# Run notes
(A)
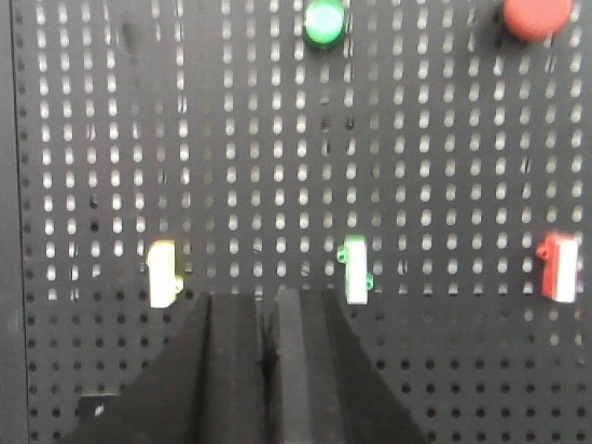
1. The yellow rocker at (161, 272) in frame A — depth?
343 millimeters
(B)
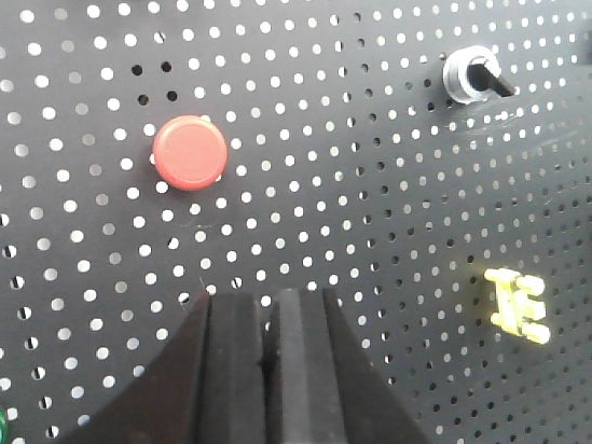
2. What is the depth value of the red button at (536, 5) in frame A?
322 millimeters
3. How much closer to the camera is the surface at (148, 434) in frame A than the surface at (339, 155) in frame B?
269 millimeters
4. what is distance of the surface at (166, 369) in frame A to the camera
84 millimeters
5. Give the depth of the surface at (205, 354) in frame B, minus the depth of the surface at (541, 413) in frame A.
-273 millimeters
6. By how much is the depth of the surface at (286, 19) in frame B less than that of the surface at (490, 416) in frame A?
52 millimeters
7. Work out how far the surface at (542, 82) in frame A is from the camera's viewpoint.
348 millimeters
